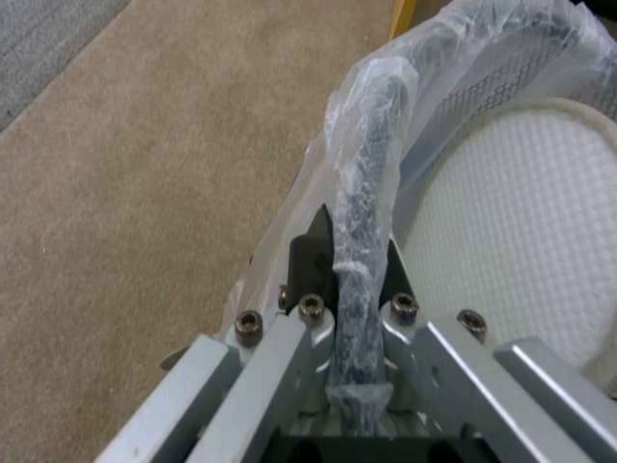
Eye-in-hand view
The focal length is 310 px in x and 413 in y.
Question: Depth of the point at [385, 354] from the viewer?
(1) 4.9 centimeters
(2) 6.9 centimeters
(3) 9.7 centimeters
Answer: 3

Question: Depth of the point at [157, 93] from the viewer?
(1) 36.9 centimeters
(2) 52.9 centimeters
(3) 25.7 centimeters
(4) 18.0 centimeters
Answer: 2

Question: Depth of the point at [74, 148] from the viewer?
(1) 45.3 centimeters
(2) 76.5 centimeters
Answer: 1

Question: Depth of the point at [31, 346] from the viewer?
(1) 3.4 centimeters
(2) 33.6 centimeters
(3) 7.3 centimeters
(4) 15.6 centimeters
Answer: 2

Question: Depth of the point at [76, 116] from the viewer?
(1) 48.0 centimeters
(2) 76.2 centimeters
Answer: 1

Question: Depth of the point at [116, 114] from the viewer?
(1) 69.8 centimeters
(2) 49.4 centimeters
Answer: 2

